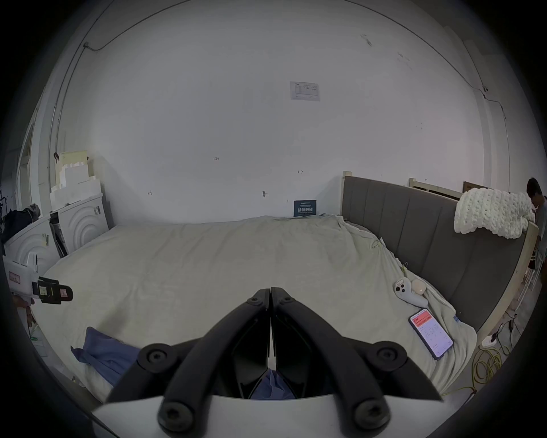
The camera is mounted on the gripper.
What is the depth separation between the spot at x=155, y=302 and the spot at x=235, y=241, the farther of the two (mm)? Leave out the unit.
429
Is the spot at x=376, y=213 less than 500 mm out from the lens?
no
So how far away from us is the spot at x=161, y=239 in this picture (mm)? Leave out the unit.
828
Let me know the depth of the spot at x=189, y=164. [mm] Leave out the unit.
1078
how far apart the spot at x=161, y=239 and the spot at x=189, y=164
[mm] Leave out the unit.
598
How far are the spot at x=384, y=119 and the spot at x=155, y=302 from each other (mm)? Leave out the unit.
1899
